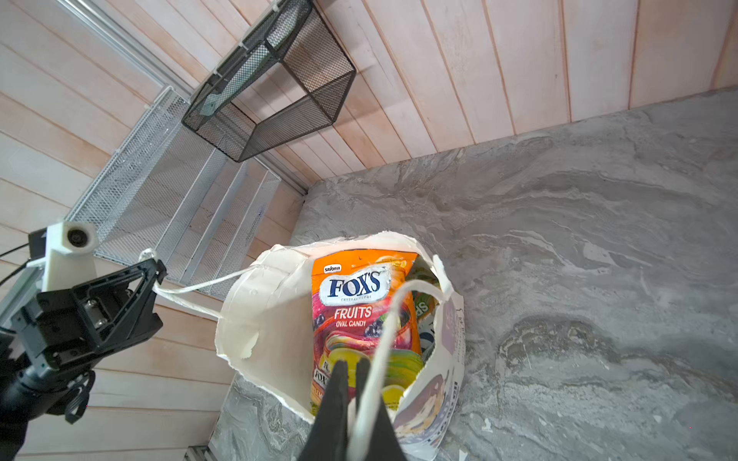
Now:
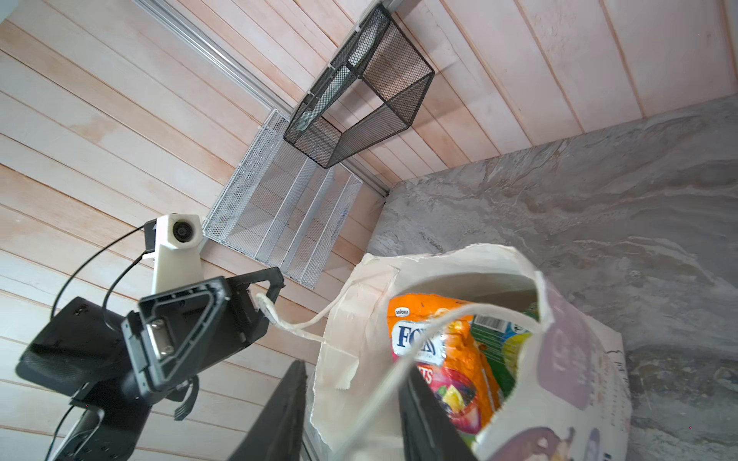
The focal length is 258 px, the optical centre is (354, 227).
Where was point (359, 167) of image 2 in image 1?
[277, 163]
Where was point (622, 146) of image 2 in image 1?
[502, 156]
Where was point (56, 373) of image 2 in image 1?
moved
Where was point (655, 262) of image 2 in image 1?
[528, 250]
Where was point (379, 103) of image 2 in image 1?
[300, 95]
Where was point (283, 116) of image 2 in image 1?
[181, 96]
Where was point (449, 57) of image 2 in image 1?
[369, 59]
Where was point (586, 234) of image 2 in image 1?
[481, 229]
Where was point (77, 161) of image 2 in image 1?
out of view
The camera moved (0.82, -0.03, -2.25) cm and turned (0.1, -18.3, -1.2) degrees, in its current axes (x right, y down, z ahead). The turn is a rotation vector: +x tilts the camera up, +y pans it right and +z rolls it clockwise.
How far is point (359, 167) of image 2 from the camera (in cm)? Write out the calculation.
Match in image 1: (277, 163)
Lens distortion: small
Without the rotation = (277, 163) rotated by (-0.1, 18.3, 1.2) degrees = (363, 165)
Parallax in x = 363 - 359 = 4 px, too small to triangulate
Depth ≈ 85.9 cm
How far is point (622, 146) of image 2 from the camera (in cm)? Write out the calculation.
Match in image 1: (502, 156)
Lens distortion: small
Without the rotation = (502, 156) rotated by (-0.1, 18.3, 1.2) degrees = (644, 140)
Parallax in x = 644 - 622 = 22 px
Pixels from centre = 644 - 354 = 290 px
Depth = (focal length * move right - pixels from centre * move ahead) / parallax = (258 * 0.82 - 290 * (-2.25)) / 22 = (211.56 - (-652.5)) / 22 = 864.06 / 22 = 39.3 cm
